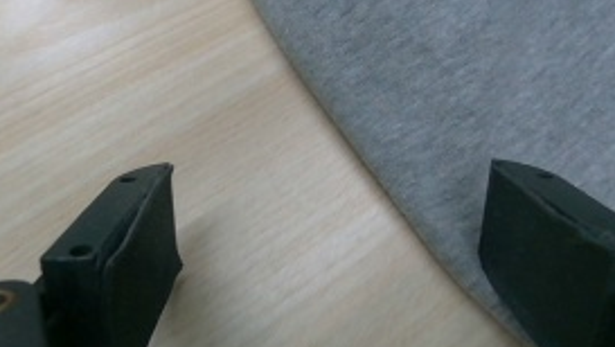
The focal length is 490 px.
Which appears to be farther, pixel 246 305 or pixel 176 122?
pixel 176 122

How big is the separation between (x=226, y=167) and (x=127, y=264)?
5.2 centimetres

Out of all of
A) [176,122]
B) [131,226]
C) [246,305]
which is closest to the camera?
[131,226]

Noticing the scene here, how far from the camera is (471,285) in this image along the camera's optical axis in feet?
0.332

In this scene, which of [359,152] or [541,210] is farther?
[359,152]

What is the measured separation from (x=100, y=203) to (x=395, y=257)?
0.063 m

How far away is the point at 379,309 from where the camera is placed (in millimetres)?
104

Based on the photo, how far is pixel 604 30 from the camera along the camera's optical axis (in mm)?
121

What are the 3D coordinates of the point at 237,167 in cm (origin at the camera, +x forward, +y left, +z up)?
(11.9, 1.7, 0.1)

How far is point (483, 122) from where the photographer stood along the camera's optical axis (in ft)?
0.336

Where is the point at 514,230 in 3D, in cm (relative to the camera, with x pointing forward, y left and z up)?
(8.3, -3.4, -1.0)

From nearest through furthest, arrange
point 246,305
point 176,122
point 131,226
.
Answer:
1. point 131,226
2. point 246,305
3. point 176,122

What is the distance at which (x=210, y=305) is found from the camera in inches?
4.13

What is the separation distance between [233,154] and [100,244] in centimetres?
5.8

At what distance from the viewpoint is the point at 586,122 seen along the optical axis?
0.343ft

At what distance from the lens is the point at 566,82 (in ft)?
0.361

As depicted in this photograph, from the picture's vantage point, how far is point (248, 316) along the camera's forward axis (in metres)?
0.104

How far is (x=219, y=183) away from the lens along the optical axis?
0.118 m

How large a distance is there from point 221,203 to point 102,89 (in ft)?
0.161

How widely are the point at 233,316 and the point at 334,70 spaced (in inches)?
2.33

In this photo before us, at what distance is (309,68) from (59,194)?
6.8cm

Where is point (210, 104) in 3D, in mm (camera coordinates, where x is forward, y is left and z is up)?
(128, 26, 18)
